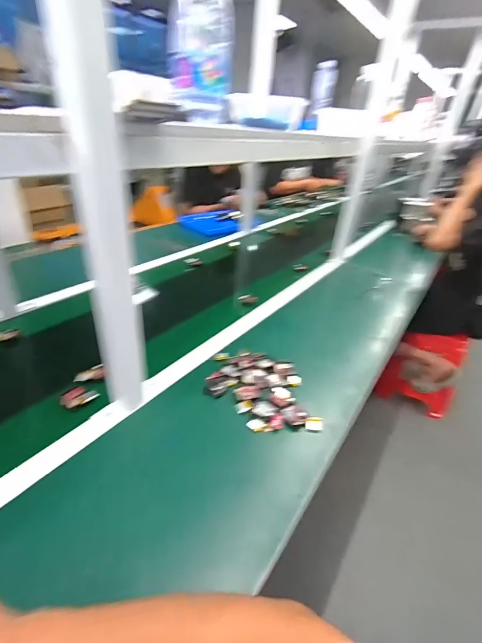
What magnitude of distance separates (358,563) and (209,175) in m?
1.78

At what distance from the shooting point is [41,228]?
0.80 m

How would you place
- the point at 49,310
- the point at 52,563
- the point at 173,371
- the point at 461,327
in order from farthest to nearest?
the point at 461,327
the point at 49,310
the point at 173,371
the point at 52,563

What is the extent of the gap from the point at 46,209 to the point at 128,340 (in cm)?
54.4

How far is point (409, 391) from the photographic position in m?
1.50

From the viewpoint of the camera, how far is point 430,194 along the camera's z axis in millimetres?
2208

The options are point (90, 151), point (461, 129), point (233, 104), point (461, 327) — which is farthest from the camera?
point (461, 129)

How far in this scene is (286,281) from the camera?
41.85 inches

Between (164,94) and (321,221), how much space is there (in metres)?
1.36

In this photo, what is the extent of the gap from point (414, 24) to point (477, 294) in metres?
1.70

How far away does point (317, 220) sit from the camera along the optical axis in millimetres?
1788

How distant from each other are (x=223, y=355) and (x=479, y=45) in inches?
92.71

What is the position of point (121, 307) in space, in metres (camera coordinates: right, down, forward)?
(-0.166, -0.019, 0.445)

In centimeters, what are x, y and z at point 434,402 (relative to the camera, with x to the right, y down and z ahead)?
(87.7, 36.7, 145.5)

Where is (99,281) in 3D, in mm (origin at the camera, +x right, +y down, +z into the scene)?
(-184, -52, 418)

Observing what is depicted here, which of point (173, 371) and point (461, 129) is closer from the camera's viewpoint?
point (173, 371)

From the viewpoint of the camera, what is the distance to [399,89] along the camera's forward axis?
207.3cm

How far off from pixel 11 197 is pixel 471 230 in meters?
1.46

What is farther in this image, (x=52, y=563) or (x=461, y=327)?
(x=461, y=327)

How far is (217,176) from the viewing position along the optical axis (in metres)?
1.70

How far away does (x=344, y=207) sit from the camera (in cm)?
112.7

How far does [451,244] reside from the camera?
112.0cm

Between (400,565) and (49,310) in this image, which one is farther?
(400,565)
